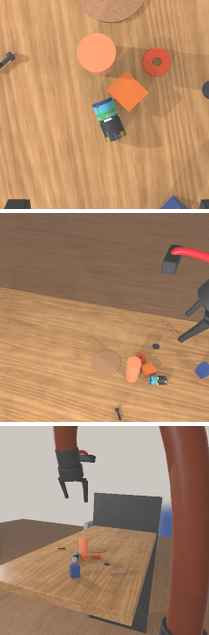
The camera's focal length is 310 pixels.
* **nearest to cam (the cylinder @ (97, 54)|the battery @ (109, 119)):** cylinder
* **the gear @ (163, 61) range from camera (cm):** 37
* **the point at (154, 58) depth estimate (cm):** 38
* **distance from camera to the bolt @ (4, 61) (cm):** 38
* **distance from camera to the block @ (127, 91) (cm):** 36
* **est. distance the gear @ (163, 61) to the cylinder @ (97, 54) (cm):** 10
